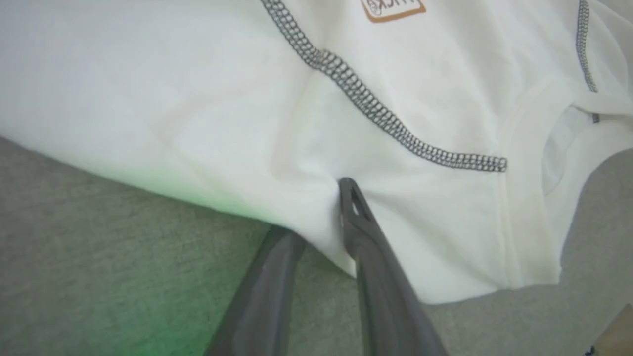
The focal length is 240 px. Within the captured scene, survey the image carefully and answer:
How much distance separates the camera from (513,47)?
146 mm

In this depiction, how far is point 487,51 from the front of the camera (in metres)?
0.137

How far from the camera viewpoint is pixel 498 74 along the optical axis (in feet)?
0.452

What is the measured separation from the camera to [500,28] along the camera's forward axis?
0.139 metres

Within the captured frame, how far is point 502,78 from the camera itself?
137 mm

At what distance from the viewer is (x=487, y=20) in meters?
0.133

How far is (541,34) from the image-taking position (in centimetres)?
15.4
